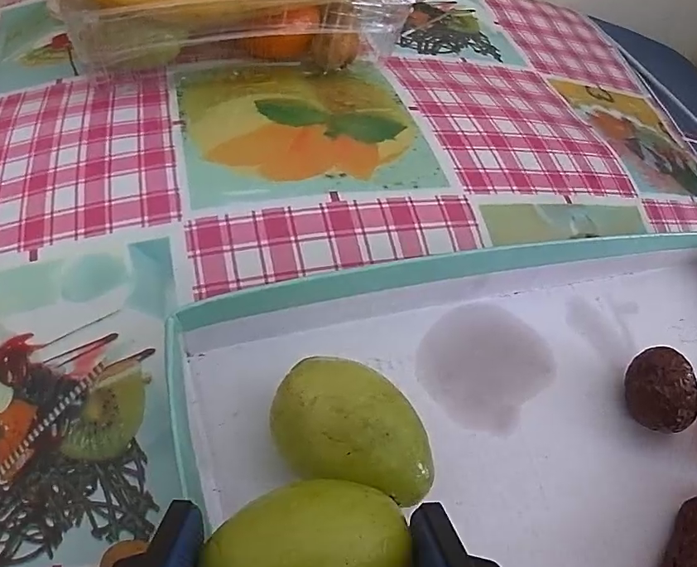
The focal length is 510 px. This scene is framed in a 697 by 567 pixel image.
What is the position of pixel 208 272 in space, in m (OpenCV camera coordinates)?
(-0.053, -0.005, 0.187)

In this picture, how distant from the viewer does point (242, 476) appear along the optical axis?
0.497 ft

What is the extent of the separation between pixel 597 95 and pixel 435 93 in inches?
6.20

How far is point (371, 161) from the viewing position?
22.9cm

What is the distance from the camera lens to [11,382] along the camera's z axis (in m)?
0.15

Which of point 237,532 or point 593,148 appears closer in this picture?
point 237,532

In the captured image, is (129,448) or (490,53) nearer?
(129,448)

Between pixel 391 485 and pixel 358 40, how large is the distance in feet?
0.73

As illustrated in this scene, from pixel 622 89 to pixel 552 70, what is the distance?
0.07 meters

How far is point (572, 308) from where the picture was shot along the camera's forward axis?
0.21m

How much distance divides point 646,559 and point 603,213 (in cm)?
17.3

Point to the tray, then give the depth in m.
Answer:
(607,259), 0.217 m

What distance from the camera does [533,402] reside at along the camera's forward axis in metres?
0.19

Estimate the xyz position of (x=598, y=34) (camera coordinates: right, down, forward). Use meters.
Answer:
(0.237, -0.244, 0.399)

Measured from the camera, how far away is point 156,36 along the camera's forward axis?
0.20m

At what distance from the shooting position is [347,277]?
0.17 metres

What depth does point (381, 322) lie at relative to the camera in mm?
190

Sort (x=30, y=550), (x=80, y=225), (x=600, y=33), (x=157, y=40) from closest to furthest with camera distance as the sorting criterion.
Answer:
(x=30, y=550), (x=80, y=225), (x=157, y=40), (x=600, y=33)
